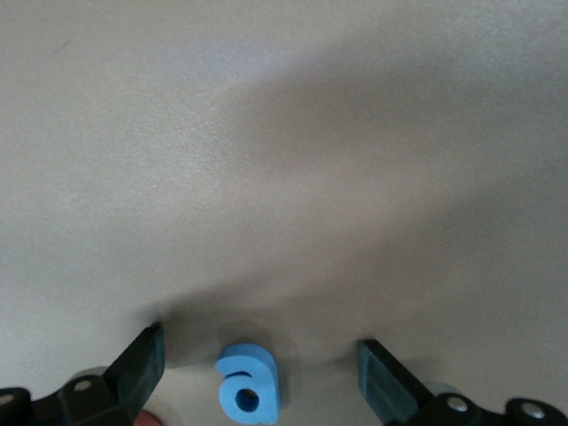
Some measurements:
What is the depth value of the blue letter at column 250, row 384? 5.4 in.
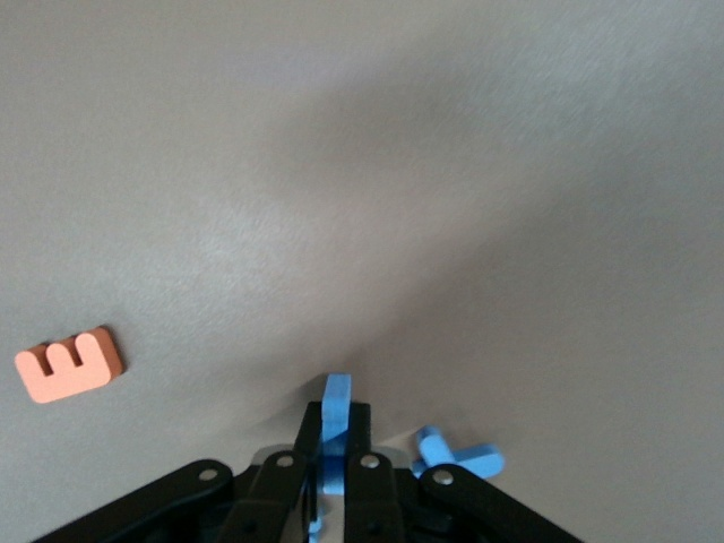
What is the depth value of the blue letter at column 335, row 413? 5.5 in.
